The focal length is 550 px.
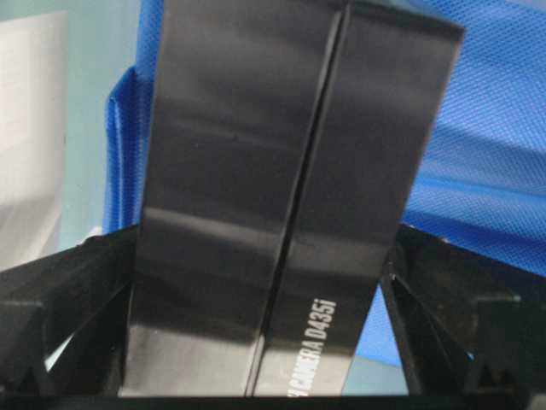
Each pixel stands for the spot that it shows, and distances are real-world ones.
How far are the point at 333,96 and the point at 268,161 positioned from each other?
0.02 meters

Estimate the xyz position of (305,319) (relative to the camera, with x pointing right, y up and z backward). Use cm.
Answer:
(0.8, -2.2, -11.6)

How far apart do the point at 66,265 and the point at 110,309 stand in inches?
0.85

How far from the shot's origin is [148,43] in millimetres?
162

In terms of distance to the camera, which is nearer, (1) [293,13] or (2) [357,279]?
(1) [293,13]

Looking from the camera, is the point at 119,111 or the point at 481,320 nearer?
the point at 481,320

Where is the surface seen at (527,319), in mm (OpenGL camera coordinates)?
(40, -16, -85)

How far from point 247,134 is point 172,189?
1.8cm

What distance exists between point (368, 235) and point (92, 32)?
3.81 inches

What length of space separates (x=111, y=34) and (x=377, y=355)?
155 mm

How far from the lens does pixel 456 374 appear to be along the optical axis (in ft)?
0.39

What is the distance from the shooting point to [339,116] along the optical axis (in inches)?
3.81

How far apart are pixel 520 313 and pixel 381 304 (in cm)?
12.4

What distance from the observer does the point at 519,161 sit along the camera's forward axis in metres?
0.18

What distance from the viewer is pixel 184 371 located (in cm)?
12.5

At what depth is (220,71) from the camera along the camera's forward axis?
0.312ft

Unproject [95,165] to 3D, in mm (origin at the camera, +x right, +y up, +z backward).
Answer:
(-54, 15, -173)

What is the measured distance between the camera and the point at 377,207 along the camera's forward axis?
10.4 centimetres

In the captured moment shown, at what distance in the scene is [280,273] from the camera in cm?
11.2

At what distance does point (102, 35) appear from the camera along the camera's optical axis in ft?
0.50

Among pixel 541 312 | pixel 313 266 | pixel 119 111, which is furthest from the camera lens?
pixel 119 111

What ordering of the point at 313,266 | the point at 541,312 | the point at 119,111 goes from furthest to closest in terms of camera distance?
the point at 119,111
the point at 313,266
the point at 541,312
